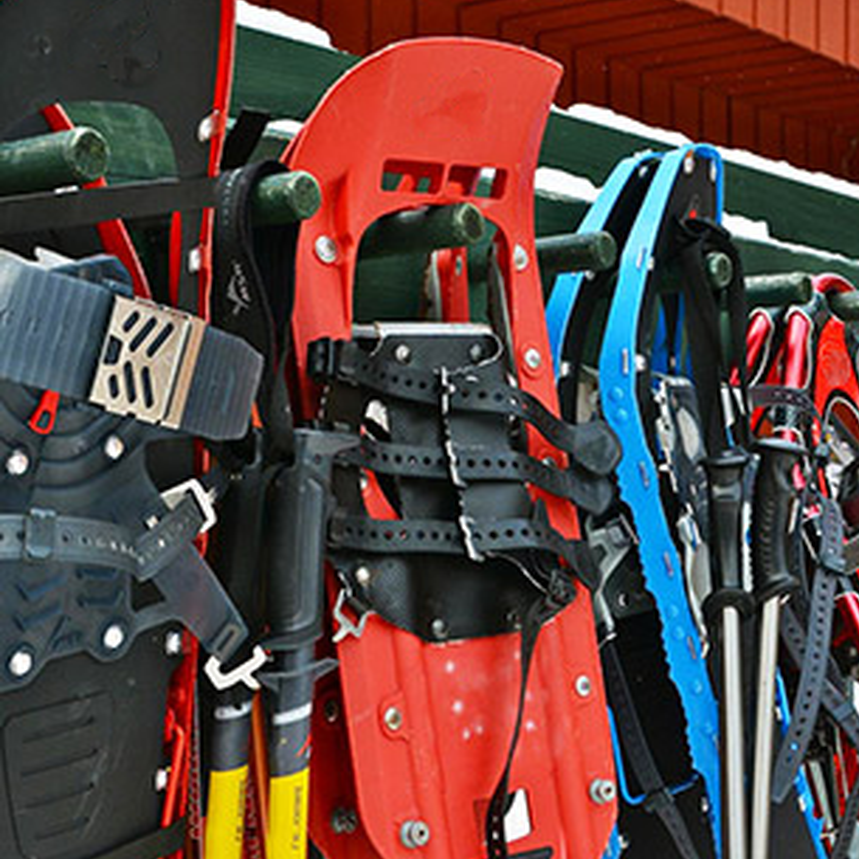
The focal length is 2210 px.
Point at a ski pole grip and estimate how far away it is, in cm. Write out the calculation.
Pixel: (297, 544)
Endpoints: (288, 649), (308, 432)
Size in pixels = √((308 − 288)² + (649 − 432)²) = 218 px
Physical size ≈ 12.3 cm
Distance from the camera = focal length × physical size ÷ size in pixels = 2210 × 12.3 ÷ 218 = 124.7 cm
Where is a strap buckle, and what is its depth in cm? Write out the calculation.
Pixel: (147, 361)
Endpoints: (139, 418), (156, 305)
Size in pixels = √((156 − 139)² + (418 − 305)²) = 114 px
Physical size ≈ 6.0 cm
Distance from the camera = focal length × physical size ÷ size in pixels = 2210 × 6.0 ÷ 114 = 116.3 cm
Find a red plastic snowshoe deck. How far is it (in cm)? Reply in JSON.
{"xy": [457, 682], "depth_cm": 138.5}
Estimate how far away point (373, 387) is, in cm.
134.6
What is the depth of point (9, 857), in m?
1.176
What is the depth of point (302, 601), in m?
1.252
